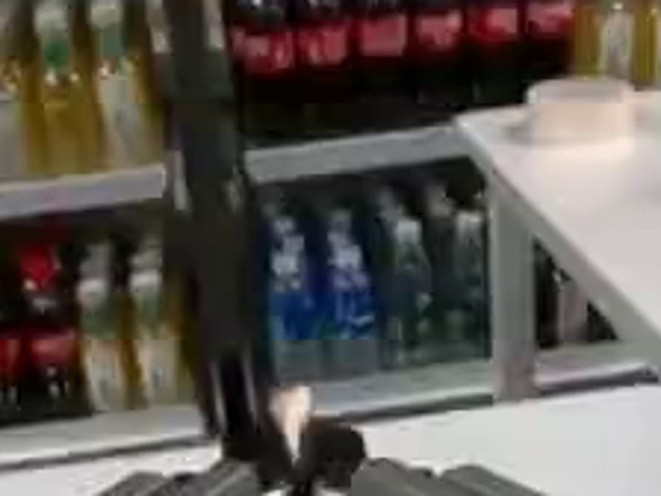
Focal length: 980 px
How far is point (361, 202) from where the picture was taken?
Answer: 140.8 centimetres
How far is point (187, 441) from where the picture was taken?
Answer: 124.4 centimetres
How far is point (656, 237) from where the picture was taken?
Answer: 70.3 centimetres
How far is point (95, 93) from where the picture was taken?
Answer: 117.4 centimetres
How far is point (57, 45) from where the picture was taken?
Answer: 115.3 centimetres
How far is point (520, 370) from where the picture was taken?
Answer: 111.6 centimetres
